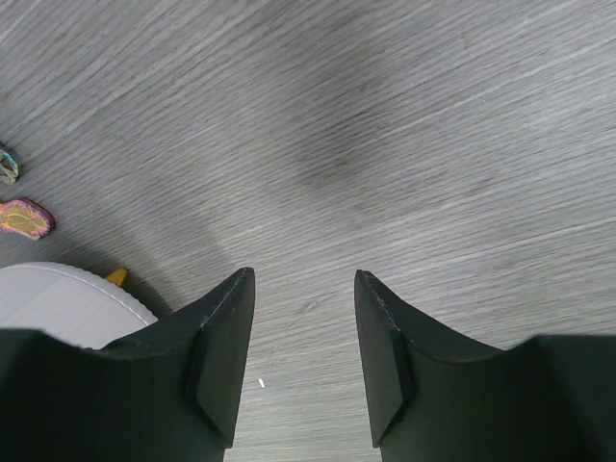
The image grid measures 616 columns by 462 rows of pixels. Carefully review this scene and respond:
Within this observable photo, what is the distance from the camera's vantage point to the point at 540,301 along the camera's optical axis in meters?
0.177

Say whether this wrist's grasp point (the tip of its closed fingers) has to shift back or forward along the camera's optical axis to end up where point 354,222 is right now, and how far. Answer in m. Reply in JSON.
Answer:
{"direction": "forward", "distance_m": 0.028}

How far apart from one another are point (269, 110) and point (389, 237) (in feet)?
0.258

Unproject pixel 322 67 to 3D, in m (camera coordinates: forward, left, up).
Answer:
(0.147, -0.005, 0.064)

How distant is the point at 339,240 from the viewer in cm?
18.4

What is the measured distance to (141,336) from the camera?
0.079 metres

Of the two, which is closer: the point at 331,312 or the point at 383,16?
the point at 383,16

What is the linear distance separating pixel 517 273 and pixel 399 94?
0.099 m

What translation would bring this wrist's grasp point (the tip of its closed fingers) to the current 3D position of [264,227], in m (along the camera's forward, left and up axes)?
(0.041, 0.020, 0.019)

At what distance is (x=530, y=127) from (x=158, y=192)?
0.560 feet

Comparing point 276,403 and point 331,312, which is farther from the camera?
point 276,403

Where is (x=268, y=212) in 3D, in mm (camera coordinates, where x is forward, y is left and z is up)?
(185, 20, 9)

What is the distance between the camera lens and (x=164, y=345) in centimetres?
7.2

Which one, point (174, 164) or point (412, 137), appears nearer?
point (412, 137)

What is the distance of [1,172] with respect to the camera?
206mm

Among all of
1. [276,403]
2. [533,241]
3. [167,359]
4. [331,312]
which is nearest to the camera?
[167,359]

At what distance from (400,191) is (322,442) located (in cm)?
20.5

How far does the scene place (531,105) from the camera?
0.138 m

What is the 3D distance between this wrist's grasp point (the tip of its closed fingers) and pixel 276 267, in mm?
53

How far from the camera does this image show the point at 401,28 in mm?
134

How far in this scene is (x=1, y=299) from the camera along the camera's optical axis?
0.633 feet

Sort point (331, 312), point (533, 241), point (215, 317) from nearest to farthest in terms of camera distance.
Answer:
point (215, 317), point (533, 241), point (331, 312)

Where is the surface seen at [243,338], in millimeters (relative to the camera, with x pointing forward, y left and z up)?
(124, 22, -36)

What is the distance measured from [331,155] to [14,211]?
0.190 m

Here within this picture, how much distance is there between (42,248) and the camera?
23.3cm

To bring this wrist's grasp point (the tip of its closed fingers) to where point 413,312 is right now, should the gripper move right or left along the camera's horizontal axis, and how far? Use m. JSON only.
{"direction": "right", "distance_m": 0.030}

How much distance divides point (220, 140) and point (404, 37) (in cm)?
8.8
